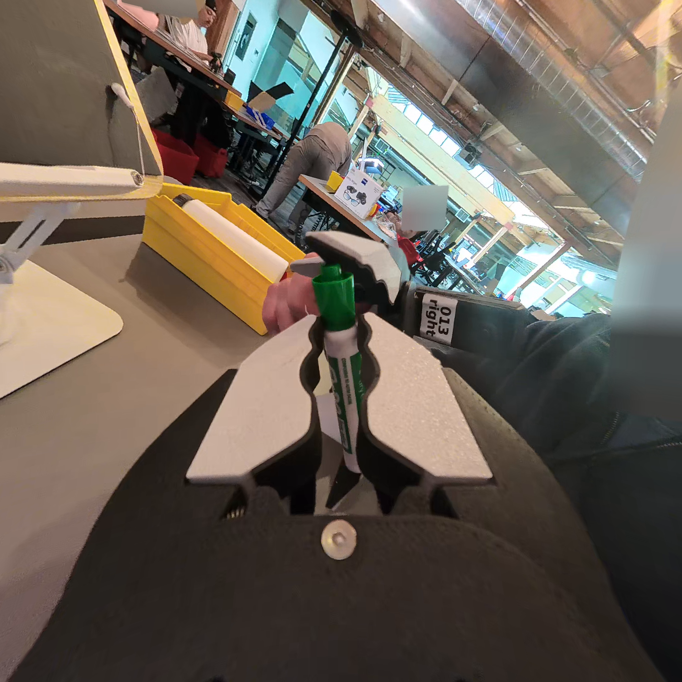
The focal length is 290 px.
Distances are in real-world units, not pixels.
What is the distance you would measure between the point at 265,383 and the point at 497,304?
0.186 metres

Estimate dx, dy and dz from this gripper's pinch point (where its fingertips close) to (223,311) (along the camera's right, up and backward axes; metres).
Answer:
(-0.202, 0.040, -0.347)

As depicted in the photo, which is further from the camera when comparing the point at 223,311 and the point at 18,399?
the point at 223,311

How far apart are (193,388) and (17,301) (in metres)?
0.191

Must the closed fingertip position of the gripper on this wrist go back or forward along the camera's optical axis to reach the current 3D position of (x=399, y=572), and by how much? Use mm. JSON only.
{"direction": "back", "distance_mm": 98}

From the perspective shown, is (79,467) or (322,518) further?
(79,467)

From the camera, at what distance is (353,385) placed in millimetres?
142

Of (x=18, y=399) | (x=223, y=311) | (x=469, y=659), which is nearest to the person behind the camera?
(x=469, y=659)

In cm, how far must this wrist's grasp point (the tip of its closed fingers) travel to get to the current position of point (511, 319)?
13.4

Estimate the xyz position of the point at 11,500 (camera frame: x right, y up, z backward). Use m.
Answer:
(-0.231, -0.112, -0.201)

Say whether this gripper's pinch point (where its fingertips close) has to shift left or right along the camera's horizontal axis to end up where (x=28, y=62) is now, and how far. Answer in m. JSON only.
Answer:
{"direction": "left", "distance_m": 0.220}

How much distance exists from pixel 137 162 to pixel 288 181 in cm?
306.3

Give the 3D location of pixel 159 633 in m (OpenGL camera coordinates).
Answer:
(-0.025, -0.040, -0.040)

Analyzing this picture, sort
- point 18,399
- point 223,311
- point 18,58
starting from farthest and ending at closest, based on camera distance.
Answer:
point 223,311 > point 18,399 > point 18,58

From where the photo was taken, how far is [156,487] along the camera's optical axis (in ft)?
0.198

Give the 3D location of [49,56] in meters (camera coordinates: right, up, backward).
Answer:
(-0.220, 0.214, -0.215)

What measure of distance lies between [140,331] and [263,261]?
0.734 ft

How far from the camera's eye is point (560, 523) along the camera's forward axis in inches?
2.15

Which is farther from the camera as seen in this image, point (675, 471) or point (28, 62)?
point (675, 471)

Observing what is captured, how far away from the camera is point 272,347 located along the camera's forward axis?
103mm

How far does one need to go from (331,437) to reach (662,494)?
335mm

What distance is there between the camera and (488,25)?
273.1 centimetres

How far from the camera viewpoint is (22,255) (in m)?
0.287

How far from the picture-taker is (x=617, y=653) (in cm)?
4.1

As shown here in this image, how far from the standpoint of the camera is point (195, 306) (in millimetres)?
457

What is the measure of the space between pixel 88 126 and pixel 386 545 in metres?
0.359

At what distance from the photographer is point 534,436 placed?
33.4 centimetres
